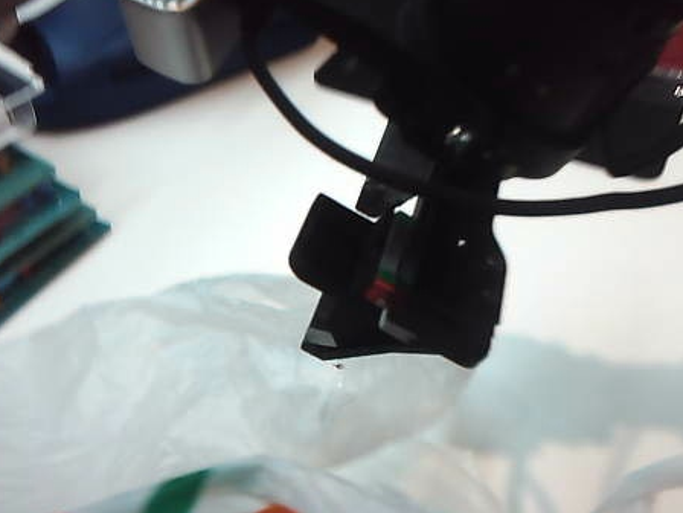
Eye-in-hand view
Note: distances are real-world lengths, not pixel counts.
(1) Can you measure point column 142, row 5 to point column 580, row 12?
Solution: Around 0.111 m.
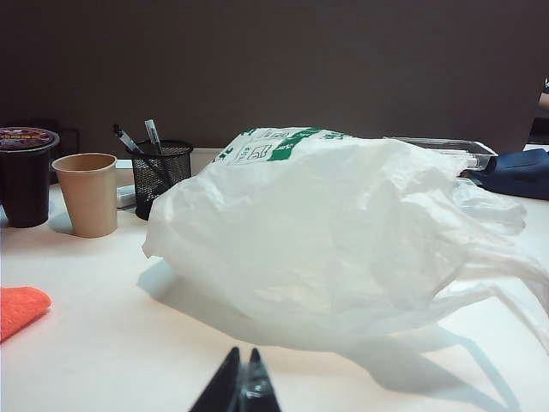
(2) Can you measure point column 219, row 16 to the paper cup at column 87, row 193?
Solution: Around 0.378 m.
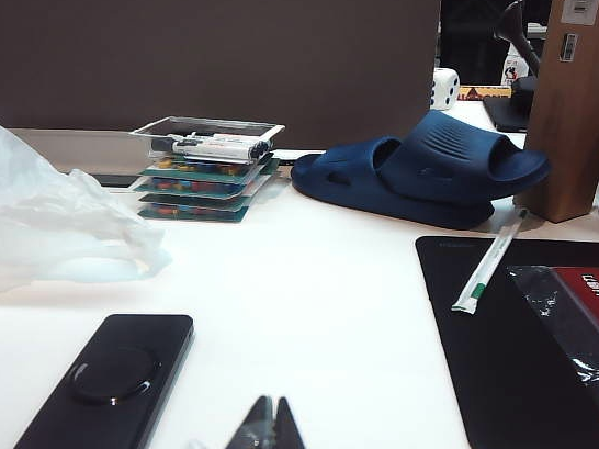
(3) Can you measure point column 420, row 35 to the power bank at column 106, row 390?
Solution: Around 0.595 m.
